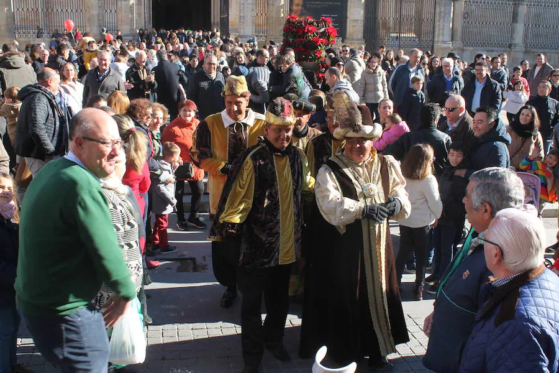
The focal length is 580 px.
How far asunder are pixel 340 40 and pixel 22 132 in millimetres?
21558

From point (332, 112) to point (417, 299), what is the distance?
1984mm

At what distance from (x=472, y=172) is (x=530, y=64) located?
2559 cm

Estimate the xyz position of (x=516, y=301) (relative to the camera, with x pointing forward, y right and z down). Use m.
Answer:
(2.49, 1.02, 0.49)

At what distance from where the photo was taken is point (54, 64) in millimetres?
12547

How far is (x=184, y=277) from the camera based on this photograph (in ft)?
19.5

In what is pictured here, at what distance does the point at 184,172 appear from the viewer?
22.8 ft

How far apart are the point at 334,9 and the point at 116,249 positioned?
81.5 ft

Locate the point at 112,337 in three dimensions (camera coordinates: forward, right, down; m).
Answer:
(3.42, -0.99, 0.89)

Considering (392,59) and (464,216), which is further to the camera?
(392,59)

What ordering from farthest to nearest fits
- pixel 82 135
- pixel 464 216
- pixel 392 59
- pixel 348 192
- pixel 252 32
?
pixel 252 32 → pixel 392 59 → pixel 464 216 → pixel 348 192 → pixel 82 135

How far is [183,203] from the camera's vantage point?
27.1 ft

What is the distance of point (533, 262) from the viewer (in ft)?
8.26

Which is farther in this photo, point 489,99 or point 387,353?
point 489,99

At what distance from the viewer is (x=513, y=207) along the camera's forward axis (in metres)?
3.10

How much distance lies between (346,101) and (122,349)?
2206 millimetres

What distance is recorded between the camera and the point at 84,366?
112 inches

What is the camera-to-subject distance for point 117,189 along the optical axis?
340cm

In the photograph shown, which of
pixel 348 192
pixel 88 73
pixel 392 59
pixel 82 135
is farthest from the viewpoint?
pixel 392 59

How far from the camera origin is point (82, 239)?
8.93 ft

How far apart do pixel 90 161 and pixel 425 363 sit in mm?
2116

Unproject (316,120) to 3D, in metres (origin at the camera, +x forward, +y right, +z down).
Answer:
(6.75, 0.43, -0.76)
